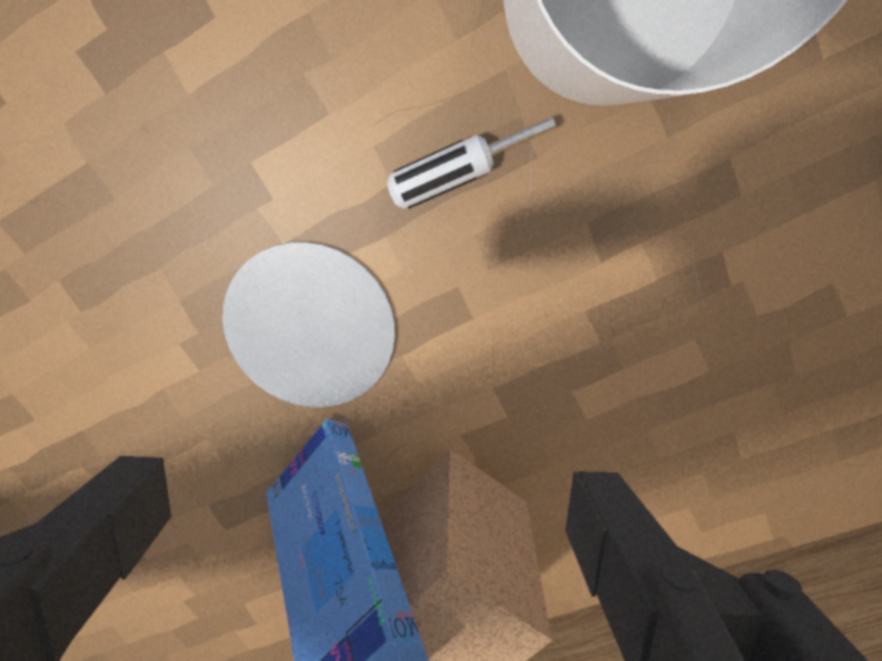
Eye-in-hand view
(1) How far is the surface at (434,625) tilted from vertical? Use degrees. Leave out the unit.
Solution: 90
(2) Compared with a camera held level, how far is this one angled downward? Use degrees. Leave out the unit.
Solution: 69
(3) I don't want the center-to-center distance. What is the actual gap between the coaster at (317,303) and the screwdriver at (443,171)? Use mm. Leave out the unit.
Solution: 40
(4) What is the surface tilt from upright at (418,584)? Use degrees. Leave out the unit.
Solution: 0
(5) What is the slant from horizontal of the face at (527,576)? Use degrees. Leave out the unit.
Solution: 90
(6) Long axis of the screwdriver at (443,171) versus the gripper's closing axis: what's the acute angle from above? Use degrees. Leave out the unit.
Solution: 25
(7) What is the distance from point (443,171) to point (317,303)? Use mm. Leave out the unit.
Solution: 103
